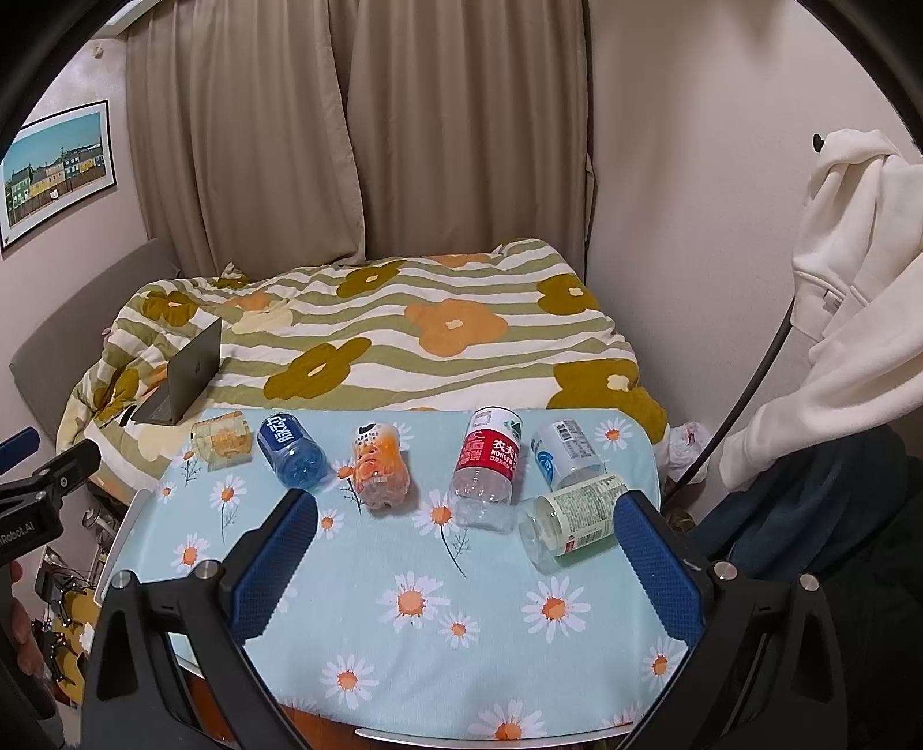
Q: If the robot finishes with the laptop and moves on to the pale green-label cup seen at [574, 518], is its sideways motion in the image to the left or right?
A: right
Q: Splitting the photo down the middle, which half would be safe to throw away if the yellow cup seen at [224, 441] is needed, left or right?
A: right
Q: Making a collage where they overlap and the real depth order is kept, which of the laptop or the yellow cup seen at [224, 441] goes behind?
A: the laptop
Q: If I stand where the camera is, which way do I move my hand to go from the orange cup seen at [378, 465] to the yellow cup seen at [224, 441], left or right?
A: left
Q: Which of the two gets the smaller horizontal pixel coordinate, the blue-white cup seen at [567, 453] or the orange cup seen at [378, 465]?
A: the orange cup
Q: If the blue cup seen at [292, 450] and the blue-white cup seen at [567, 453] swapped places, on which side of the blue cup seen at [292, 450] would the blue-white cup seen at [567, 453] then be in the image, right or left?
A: left
